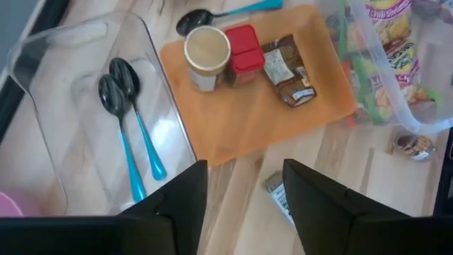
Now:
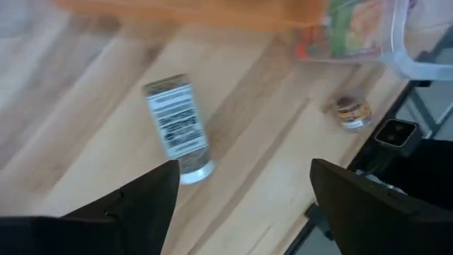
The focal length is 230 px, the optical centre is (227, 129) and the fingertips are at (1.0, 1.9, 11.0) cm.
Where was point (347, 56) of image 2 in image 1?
[384, 122]
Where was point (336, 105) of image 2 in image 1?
[398, 146]
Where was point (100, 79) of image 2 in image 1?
[236, 190]
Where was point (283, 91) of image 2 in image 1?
[350, 151]
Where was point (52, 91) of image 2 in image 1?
[214, 206]
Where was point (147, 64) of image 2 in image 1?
[258, 170]
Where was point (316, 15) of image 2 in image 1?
[352, 105]
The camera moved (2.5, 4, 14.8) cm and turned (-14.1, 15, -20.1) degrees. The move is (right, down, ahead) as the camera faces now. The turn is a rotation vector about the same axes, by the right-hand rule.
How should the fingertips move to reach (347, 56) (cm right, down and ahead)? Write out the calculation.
Match in image 1: (384, 122)
Lens distortion: small
Corrected for the turn = (384, 122) rotated by (14.1, -15, 20.1) degrees = (313, 109)
Shift in y = 109 - 56 = 53 px
Pixels from centre = 109 - 129 = -20 px
Depth = (focal length · move down - pixels from centre · move ahead) / shift = (230 · 4 - (-20) · 14.8) / 53 = (920 - (-296)) / 53 = 1216 / 53 = 22.9 cm
Right of the camera = (x - centre x) · depth / focal length = (347 - 227) · 22.9 / 230 = 11.9 cm
Down from the camera = (y - centre y) · depth / focal length = (56 - 129) · 22.9 / 230 = -7.3 cm
Offset = (right, down, depth) - fingertips = (11.9, -7.3, 22.9) - (1.0, 1.9, 11.0) = (10.9, -9.2, 11.9) cm
Between the fingers? no
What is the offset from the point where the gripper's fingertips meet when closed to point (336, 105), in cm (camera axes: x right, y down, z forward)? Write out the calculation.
Match in image 1: (398, 146)
Lens distortion: small
Corrected for the turn = (398, 146) rotated by (14.1, -15, 20.1) degrees = (313, 132)
Shift in y = 132 - 105 = 27 px
Pixels from centre = 132 - 129 = 3 px
Depth = (focal length · move down - pixels from centre · move ahead) / shift = (230 · 4 - 3 · 14.8) / 27 = (920 - 44.4) / 27 = 875.6 / 27 = 32.4 cm
Right of the camera = (x - centre x) · depth / focal length = (336 - 227) · 32.4 / 230 = 15.4 cm
Down from the camera = (y - centre y) · depth / focal length = (105 - 129) · 32.4 / 230 = -3.4 cm
Offset = (right, down, depth) - fingertips = (15.4, -3.4, 32.4) - (1.0, 1.9, 11.0) = (14.4, -5.3, 21.4) cm
Between the fingers? no
